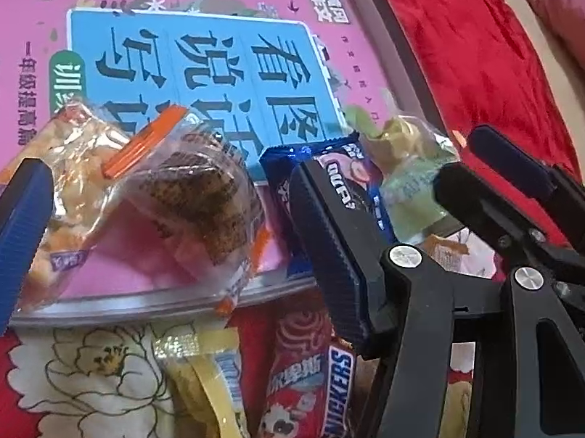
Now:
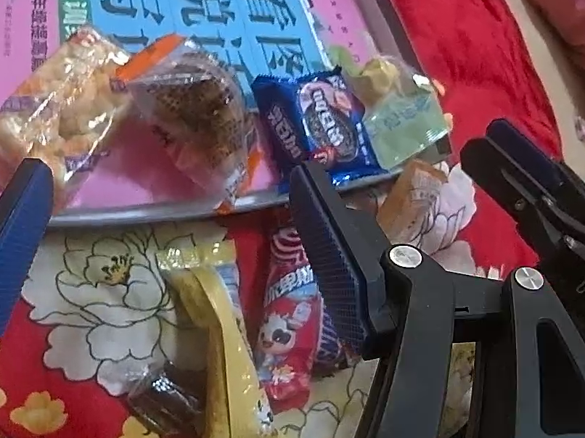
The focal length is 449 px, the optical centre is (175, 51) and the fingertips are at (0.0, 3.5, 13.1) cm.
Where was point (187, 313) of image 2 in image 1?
[184, 405]
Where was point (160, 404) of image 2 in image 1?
out of view
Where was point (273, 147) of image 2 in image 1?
[283, 224]
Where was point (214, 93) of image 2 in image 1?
[217, 185]
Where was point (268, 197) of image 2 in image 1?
[276, 278]
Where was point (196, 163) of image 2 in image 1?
[197, 254]
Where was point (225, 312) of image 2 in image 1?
[223, 407]
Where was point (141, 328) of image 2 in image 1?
[136, 416]
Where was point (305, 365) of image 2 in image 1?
out of view
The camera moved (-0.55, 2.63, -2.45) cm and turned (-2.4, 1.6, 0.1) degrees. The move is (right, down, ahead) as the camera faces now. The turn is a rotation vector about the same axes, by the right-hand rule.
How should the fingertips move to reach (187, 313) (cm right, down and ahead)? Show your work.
Same point in image 1: (184, 405)
Lens distortion: too large to triangulate
Estimated depth ≈ 18.7 cm
Right of the camera ≈ 0.6 cm
Down from the camera ≈ 12.5 cm
Offset = (right, down, depth) - fingertips = (0.6, 12.5, 18.7) - (0.0, 3.5, 13.1) = (0.6, 9.0, 5.6) cm
Between the fingers? no
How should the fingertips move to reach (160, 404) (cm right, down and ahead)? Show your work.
Same point in image 1: out of view, so can't triangulate
Estimated depth ≈ 14.5 cm
Right of the camera ≈ -0.6 cm
Down from the camera ≈ 14.8 cm
Offset = (right, down, depth) - fingertips = (-0.6, 14.8, 14.5) - (0.0, 3.5, 13.1) = (-0.6, 11.3, 1.4) cm
Between the fingers? no
